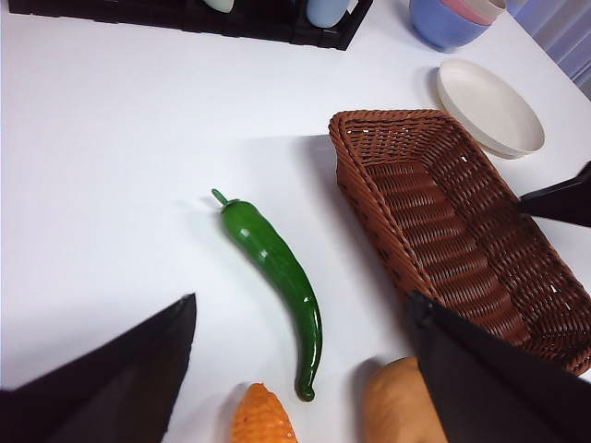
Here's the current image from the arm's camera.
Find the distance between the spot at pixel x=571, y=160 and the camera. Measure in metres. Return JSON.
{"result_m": 0.708}
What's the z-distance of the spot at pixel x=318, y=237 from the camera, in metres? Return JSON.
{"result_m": 0.393}
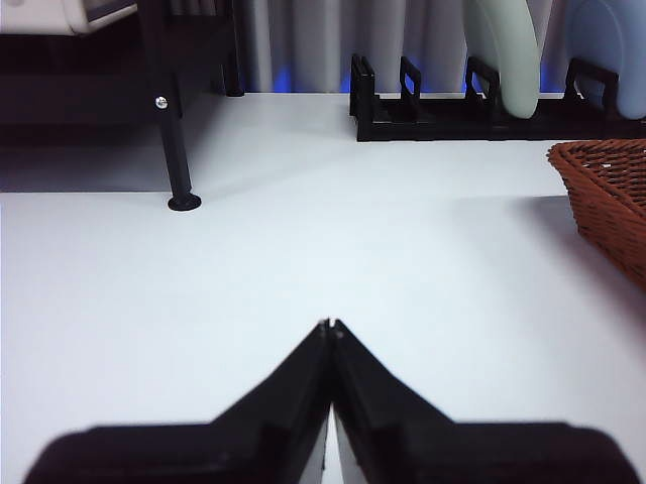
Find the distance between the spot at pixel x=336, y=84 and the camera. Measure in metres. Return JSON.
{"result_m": 0.742}
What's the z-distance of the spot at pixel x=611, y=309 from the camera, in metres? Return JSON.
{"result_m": 0.302}
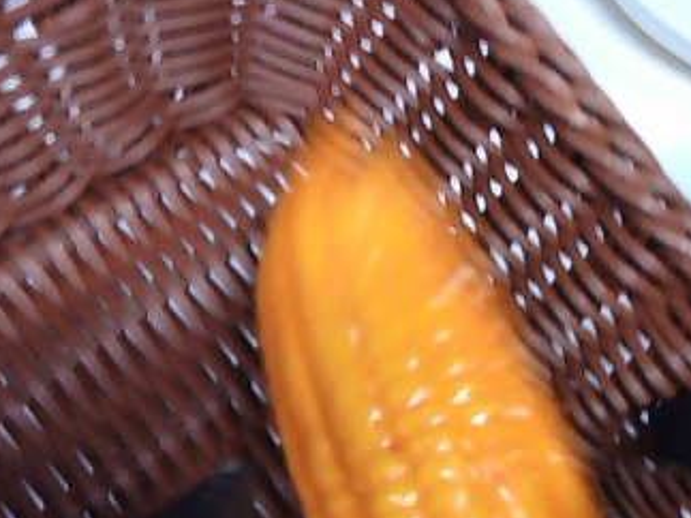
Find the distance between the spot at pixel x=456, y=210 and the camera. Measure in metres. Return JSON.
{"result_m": 0.252}
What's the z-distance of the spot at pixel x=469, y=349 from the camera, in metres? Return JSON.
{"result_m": 0.204}
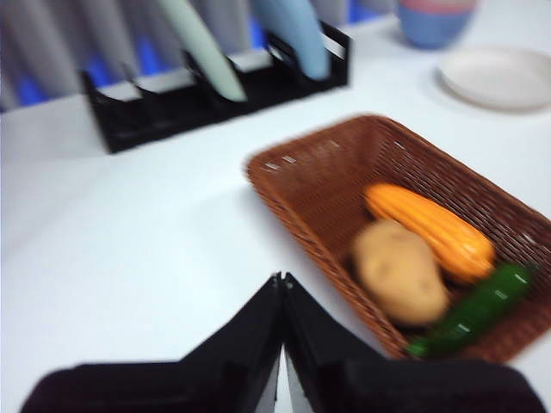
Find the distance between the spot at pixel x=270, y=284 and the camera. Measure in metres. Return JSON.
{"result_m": 0.119}
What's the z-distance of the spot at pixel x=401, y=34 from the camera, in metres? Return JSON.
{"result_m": 0.823}
